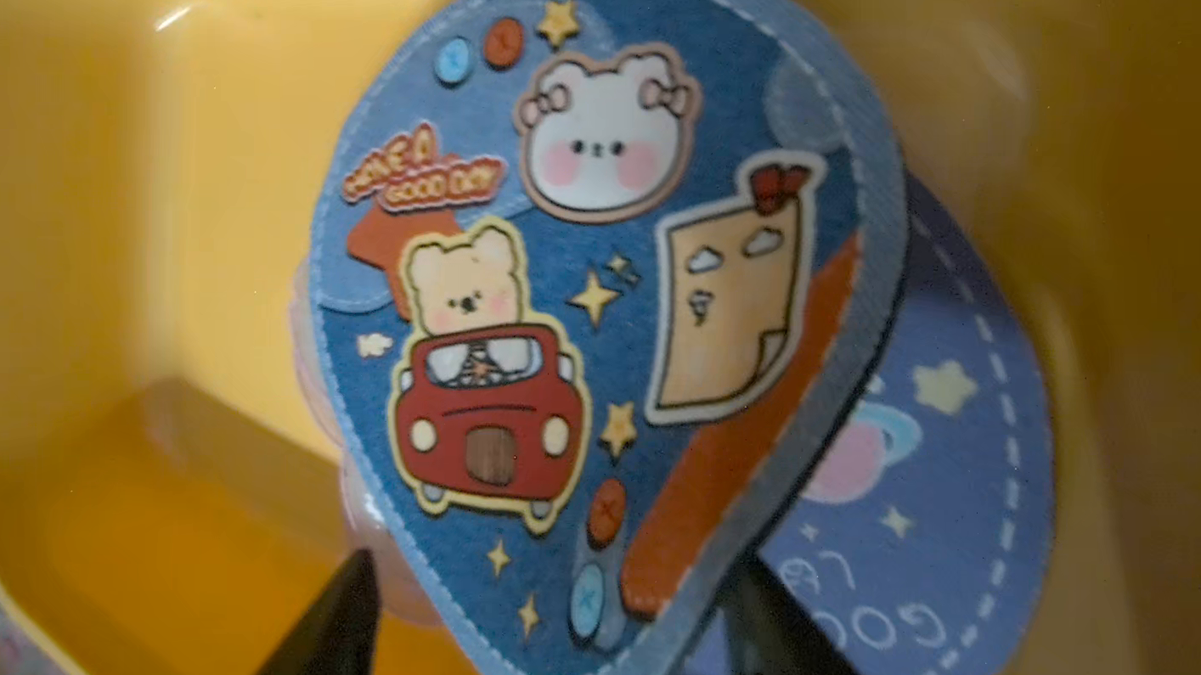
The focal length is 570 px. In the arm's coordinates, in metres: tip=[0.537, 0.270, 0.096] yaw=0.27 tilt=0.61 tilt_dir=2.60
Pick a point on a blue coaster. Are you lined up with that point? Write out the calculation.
Blue coaster: pixel (607, 234)
Spot straight below the gripper: (619, 469)
Error right in the image ~ -0.007 m
Error up in the image ~ 0.055 m
Image right, in the arm's axes = (cos(yaw), sin(yaw)) = (cos(0.27), sin(0.27)) = (0.964, 0.267)
Image up, in the arm's axes = (-sin(yaw), cos(yaw)) = (-0.267, 0.964)
Move = error right * image right + error up * image up = -0.007 * (0.964, 0.267) + 0.055 * (-0.267, 0.964) = (-0.021, 0.051) m
Goal = tip + move = (0.537, 0.270) + (-0.021, 0.051) = (0.516, 0.321) m
Distance to move = sqrt((-0.021)**2 + 0.051**2) = 0.055 m
Lined up (within 0.02 m)? 0.055 >= 0.02, so no
